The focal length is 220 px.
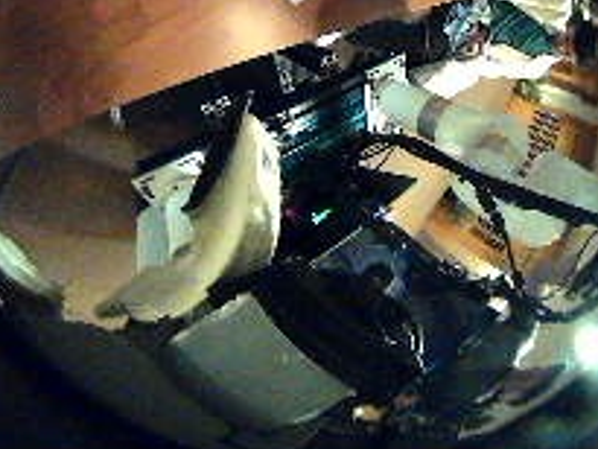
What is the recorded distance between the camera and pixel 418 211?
3689 mm

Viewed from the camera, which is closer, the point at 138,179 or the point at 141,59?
the point at 141,59

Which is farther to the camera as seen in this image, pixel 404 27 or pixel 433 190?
pixel 433 190

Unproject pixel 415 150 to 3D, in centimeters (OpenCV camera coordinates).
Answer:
(16.3, -8.7, 28.2)

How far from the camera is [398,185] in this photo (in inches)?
17.37

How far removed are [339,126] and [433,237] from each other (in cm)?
469.0

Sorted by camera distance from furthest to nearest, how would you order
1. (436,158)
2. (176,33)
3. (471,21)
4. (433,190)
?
(433,190) → (471,21) → (436,158) → (176,33)

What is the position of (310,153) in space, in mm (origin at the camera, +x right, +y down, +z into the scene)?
(23, -142, 450)

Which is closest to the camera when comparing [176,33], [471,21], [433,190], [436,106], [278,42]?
[176,33]

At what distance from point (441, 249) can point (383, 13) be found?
4863mm

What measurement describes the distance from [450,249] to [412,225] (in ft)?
3.26

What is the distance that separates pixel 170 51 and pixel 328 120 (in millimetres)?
316

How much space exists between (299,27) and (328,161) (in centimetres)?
32.1

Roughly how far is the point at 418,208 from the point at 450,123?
11.995ft

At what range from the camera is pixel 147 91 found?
0.19 meters

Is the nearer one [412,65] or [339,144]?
[339,144]

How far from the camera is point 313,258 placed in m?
0.40

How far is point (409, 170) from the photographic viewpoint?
2447mm

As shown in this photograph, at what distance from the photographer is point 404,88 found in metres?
0.36

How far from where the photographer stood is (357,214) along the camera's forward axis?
38.3cm

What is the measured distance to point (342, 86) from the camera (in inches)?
13.97

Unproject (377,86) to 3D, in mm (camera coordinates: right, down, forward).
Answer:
(168, -268, 382)

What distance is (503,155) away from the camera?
0.786ft
